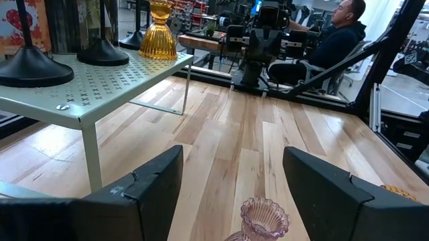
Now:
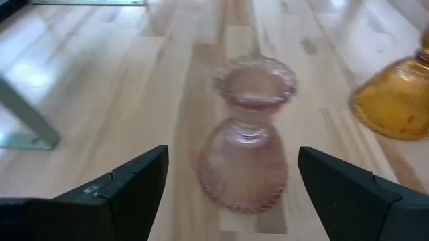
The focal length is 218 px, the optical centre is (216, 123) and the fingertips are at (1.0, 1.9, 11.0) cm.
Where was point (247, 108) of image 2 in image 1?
[257, 234]
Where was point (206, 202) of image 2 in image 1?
out of view
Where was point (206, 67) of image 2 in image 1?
[222, 180]
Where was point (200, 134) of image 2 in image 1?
[213, 235]
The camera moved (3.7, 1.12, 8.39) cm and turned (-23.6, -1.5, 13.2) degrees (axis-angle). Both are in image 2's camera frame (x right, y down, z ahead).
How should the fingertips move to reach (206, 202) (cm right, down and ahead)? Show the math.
In image 1: out of view, so can't triangulate
Estimated depth ≈ 17.9 cm
Right of the camera = (x - centre x) · depth / focal length = (206 - 216) · 17.9 / 218 = -0.8 cm
Down from the camera = (y - centre y) · depth / focal length = (202 - 123) · 17.9 / 218 = 6.5 cm
Offset = (right, down, depth) - fingertips = (-0.8, 6.5, 17.9) - (1.0, 1.9, 11.0) = (-1.8, 4.6, 6.9) cm
If I closed now, would that point be between the fingertips? no
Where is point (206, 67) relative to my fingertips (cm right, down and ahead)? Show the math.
In image 1: (222, 180)
Lens distortion: small
Corrected for the turn = (222, 180) rotated by (23.6, 1.5, -13.2) degrees = (230, 86)
Shift in x = 230 - 206 = 24 px
Pixels from centre = 230 - 216 = 14 px
Depth = (focal length · move right - pixels from centre · move ahead) / shift = (218 · 3.7 - 14 · 8.39) / 24 = (806.6 - 117.46) / 24 = 689.14 / 24 = 28.7 cm
Right of the camera = (x - centre x) · depth / focal length = (206 - 216) · 28.7 / 218 = -1.3 cm
Down from the camera = (y - centre y) · depth / focal length = (67 - 123) · 28.7 / 218 = -7.4 cm
Offset = (right, down, depth) - fingertips = (-1.3, -7.4, 28.7) - (1.0, 1.9, 11.0) = (-2.3, -9.3, 17.7) cm
If I closed now, would that point be between the fingertips? no
